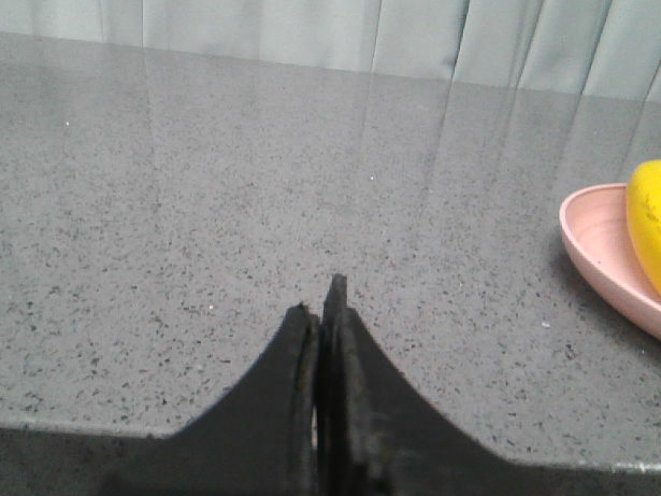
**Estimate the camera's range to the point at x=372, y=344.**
101 millimeters.

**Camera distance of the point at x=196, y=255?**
278 millimeters.

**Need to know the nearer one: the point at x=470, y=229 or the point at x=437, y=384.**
The point at x=437, y=384.

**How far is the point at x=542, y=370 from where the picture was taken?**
228 millimeters.

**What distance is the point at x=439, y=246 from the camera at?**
314 millimeters.

